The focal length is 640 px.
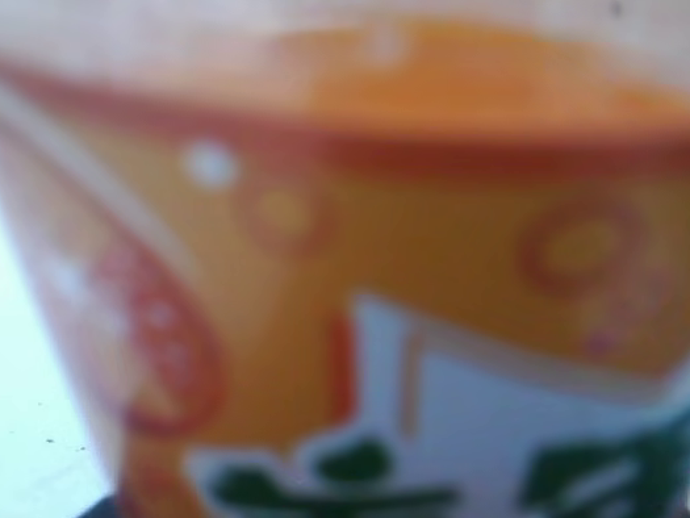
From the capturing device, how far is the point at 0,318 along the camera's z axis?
23.6cm

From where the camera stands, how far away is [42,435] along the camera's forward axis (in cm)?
19.9

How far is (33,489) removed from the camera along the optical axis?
0.609 ft

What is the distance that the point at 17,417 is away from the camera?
0.673ft

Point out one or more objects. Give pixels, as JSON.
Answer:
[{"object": "bottle", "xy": [376, 354]}]

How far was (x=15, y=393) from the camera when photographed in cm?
21.2
